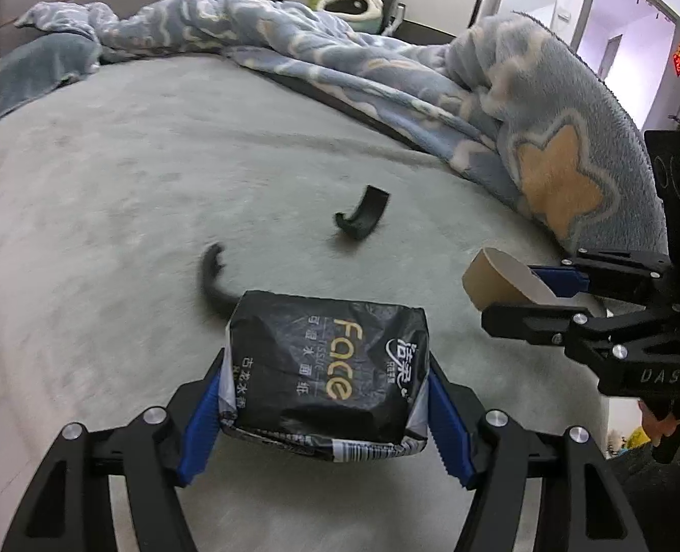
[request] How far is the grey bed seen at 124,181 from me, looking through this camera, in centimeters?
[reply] Roughly 22.2 centimeters from the viewpoint.
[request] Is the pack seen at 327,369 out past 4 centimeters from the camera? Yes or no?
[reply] Yes
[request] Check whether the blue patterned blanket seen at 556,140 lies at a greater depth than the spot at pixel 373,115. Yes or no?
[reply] No
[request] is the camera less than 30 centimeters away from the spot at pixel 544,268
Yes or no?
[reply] Yes
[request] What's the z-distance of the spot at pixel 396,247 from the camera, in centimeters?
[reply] The spot at pixel 396,247 sits about 22.6 centimeters away.
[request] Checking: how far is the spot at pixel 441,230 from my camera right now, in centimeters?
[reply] Approximately 25.3 centimeters.
